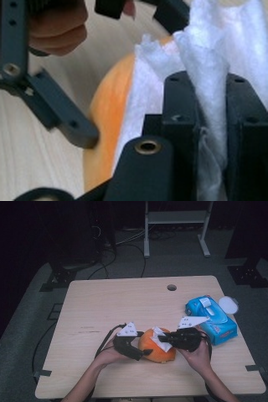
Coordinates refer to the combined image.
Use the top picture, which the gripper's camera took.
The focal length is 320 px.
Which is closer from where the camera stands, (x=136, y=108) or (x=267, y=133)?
(x=267, y=133)

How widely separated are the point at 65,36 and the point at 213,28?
0.371ft

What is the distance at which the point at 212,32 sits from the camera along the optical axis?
0.122 metres

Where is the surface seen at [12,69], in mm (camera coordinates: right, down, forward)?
(-53, -14, 146)

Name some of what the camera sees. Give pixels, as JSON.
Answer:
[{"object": "white tissue", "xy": [220, 45]}]

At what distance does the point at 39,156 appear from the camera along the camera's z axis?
0.244 m

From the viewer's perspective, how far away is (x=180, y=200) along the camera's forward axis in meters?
0.078

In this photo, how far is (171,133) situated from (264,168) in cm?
2.4

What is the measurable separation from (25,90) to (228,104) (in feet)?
0.323

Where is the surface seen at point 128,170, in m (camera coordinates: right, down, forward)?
(-0.001, 0.014, 0.064)

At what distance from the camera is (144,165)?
0.213 feet

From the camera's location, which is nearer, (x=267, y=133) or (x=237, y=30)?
(x=267, y=133)

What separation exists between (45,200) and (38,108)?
8.9 centimetres

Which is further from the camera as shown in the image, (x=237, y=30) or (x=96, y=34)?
(x=96, y=34)

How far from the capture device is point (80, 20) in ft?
0.674

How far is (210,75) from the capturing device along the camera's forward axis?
0.092 m

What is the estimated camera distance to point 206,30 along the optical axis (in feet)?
0.398

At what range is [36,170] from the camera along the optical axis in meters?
0.237
